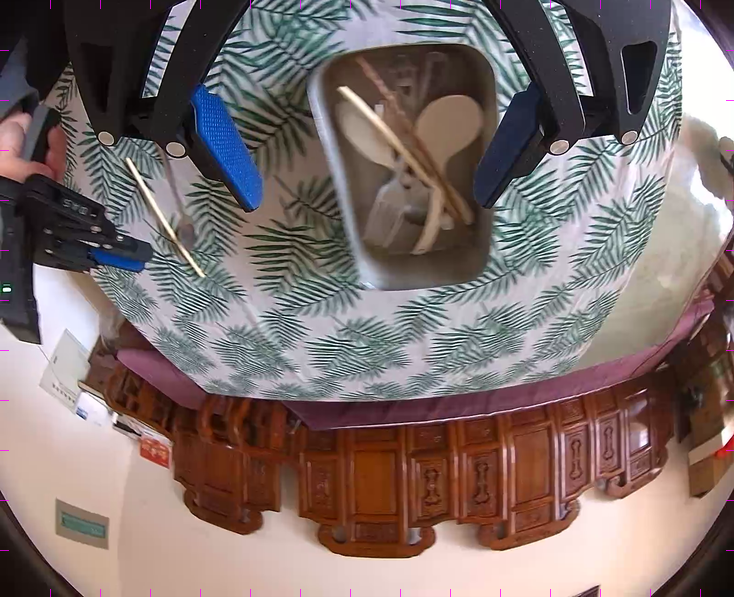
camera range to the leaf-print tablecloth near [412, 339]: 42.8 centimetres
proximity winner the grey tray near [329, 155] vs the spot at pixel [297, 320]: The grey tray near [329, 155]
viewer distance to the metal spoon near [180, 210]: 27.1 centimetres
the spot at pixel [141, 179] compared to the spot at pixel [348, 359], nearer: The spot at pixel [141, 179]
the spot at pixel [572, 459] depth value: 86.2 centimetres
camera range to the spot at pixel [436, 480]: 97.2 centimetres
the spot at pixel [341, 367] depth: 50.3 centimetres
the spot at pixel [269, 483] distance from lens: 104.9 centimetres
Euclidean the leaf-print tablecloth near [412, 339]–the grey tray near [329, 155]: 31.8 centimetres
